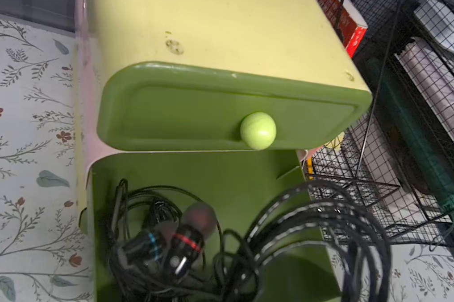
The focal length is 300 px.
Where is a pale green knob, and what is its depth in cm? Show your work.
Position in the image: (259, 125)
Opposite edges: (258, 112), (258, 149)
Span in the image = 149 - 112 = 37 px
Actual span ~ 2.3 cm
Distance = focal length * actual span / span in the image = 300 * 2.3 / 37 = 18.6 cm
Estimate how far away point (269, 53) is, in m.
0.187
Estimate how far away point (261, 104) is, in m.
0.194
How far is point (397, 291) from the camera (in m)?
0.433
